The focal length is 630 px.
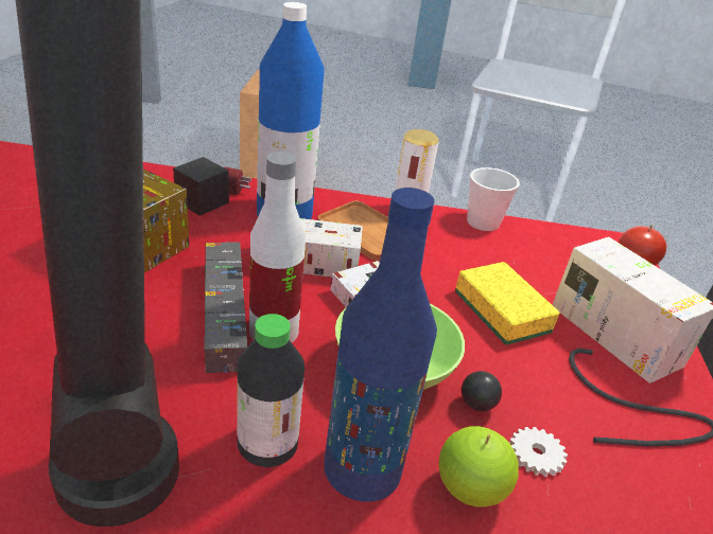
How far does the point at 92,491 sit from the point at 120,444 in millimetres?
69

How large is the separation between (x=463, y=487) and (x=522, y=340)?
27.8 centimetres

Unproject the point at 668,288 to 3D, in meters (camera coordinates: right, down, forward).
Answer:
(0.360, 0.025, 0.756)

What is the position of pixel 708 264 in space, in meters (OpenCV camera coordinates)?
(1.272, -0.010, 2.381)

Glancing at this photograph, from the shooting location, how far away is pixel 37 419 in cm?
61.3

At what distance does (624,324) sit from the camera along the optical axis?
30.40 inches

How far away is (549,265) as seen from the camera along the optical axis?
94.6 cm

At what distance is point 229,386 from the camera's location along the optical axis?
0.68 meters

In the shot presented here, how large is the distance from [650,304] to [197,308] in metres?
0.53

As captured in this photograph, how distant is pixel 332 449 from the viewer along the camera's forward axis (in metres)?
0.57

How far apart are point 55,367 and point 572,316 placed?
2.039 ft

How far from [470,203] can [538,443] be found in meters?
0.44

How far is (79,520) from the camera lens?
0.53 m

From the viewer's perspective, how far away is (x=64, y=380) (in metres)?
0.47

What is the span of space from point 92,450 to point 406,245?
0.957 feet

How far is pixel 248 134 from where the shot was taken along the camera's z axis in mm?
2260

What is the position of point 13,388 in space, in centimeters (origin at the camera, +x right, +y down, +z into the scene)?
(-36.1, 12.8, 64.0)

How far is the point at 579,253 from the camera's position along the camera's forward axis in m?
0.80
